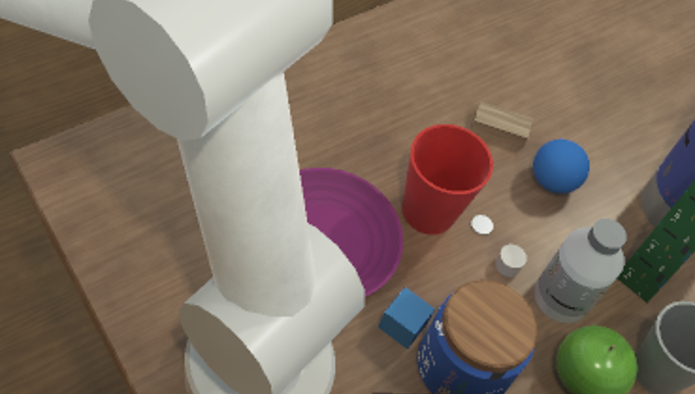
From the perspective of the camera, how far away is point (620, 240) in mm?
930

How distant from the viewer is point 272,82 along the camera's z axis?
2.063 ft

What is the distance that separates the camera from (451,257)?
104.2cm

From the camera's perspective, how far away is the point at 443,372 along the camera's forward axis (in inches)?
36.10

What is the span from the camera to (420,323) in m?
0.960

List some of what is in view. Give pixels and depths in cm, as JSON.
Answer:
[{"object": "box", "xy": [690, 221], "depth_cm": 94.1}, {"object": "ball", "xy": [562, 166], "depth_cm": 106.0}, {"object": "cup", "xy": [449, 168], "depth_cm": 104.7}]
